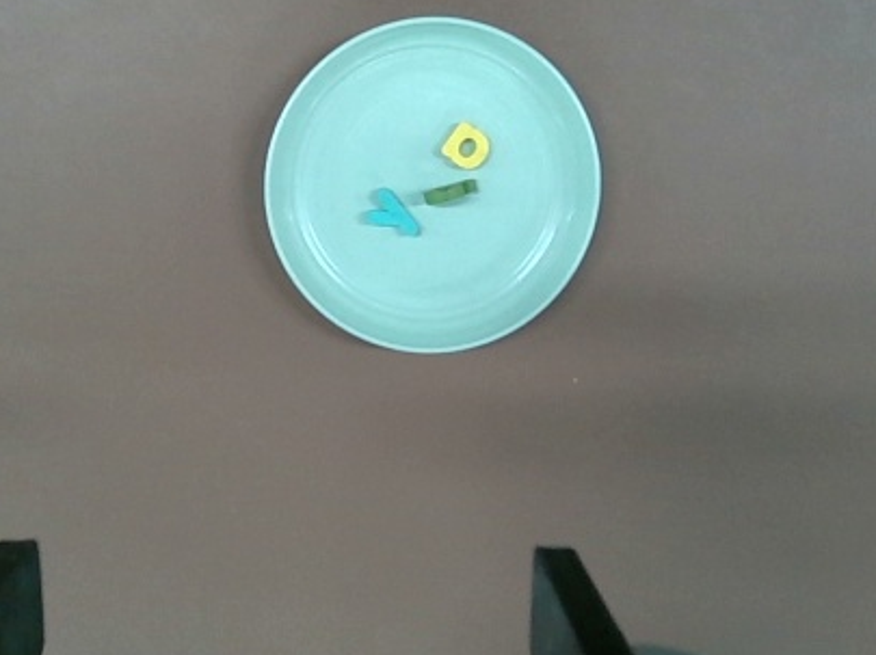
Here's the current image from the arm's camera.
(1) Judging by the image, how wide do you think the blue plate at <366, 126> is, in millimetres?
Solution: 198 millimetres.
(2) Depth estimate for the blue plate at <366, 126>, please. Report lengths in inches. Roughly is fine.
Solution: 20 inches.
